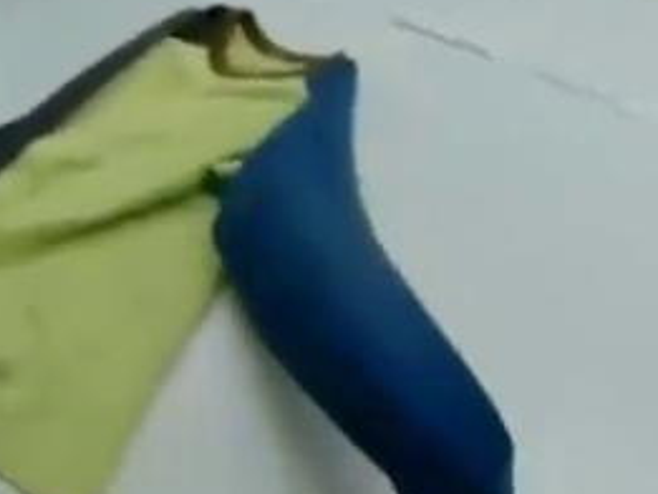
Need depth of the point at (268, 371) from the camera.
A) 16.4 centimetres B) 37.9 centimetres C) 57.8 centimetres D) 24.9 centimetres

D

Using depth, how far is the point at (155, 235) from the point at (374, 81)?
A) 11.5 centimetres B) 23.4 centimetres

B

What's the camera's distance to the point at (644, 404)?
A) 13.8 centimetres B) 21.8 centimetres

B

